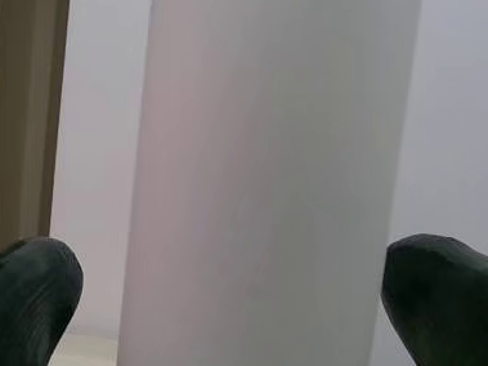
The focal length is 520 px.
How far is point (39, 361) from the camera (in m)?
0.07
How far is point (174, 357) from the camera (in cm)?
7.4
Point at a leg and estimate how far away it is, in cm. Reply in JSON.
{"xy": [265, 213], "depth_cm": 7.1}
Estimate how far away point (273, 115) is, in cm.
7.0
